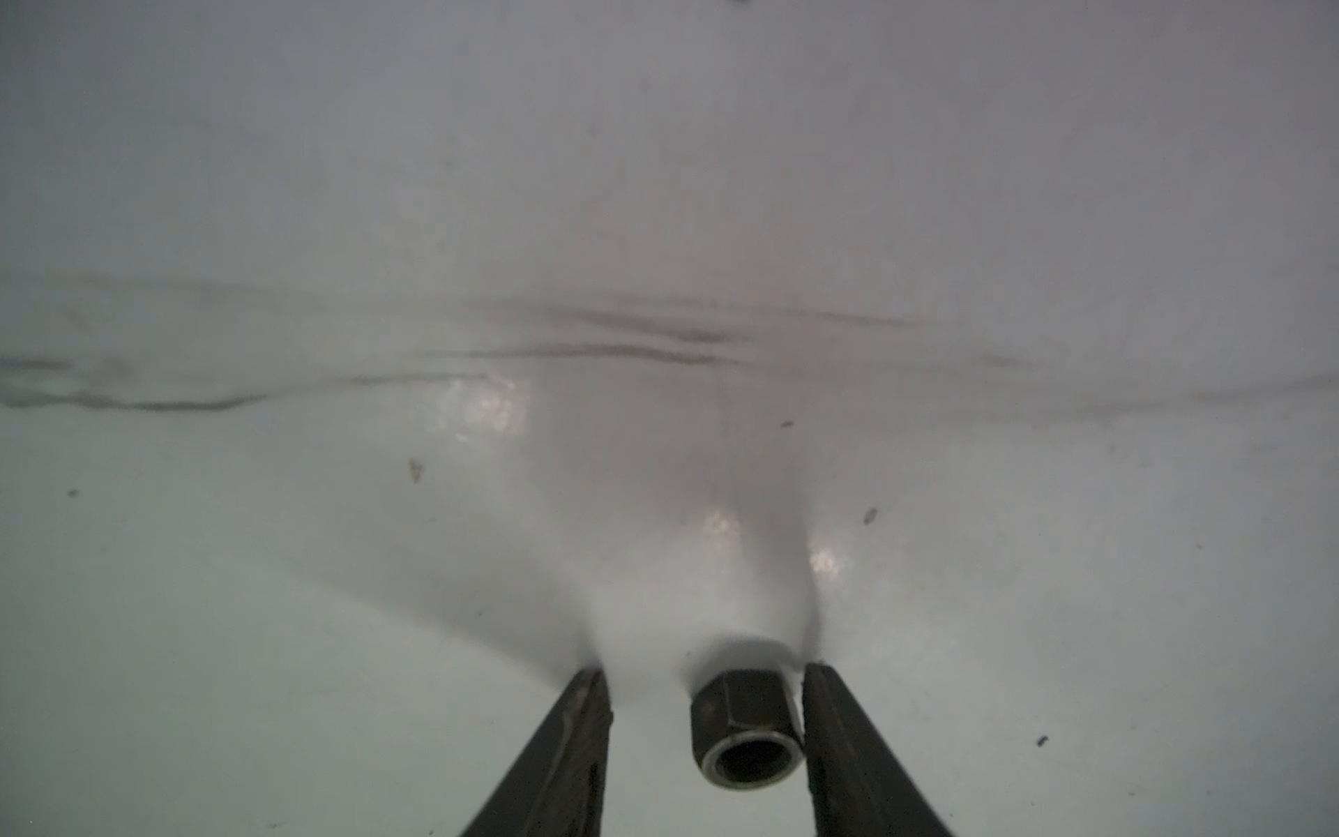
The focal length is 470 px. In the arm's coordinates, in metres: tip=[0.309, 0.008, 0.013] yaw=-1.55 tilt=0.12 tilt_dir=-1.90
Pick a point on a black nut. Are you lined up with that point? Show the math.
Black nut: pixel (746, 725)
Going straight down, the gripper lands at: (687, 685)
Offset right in the image: about 0.010 m
Offset up in the image: about 0.001 m
Image right, in the arm's axes = (cos(yaw), sin(yaw)) = (cos(-1.55), sin(-1.55)) = (0.021, -1.000)
Image up, in the arm's axes = (-sin(yaw), cos(yaw)) = (1.000, 0.021)
Move = offset right * image right + offset up * image up = 0.010 * (0.021, -1.000) + 0.001 * (1.000, 0.021) = (0.001, -0.010) m
Target = tip + move = (0.309, 0.008) + (0.001, -0.010) = (0.310, -0.002) m
Length of the move = sqrt(0.001^2 + (-0.010)^2) = 0.010 m
Lined up (within 0.02 m)? 0.010 < 0.02, so yes
